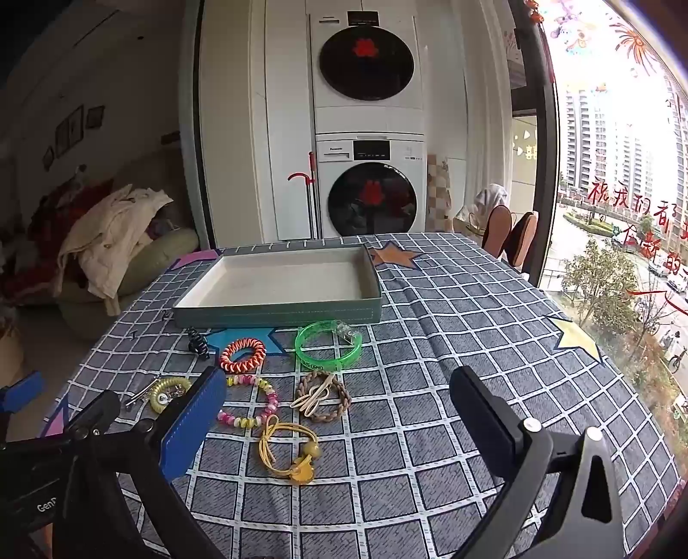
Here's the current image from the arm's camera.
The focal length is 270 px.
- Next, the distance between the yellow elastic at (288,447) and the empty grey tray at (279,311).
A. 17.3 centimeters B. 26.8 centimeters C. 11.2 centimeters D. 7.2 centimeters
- A
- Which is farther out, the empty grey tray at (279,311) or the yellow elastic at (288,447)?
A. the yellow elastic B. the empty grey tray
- B
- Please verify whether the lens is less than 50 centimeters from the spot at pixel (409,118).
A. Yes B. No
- B
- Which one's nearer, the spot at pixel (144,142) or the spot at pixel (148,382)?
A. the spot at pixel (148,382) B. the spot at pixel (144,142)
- A
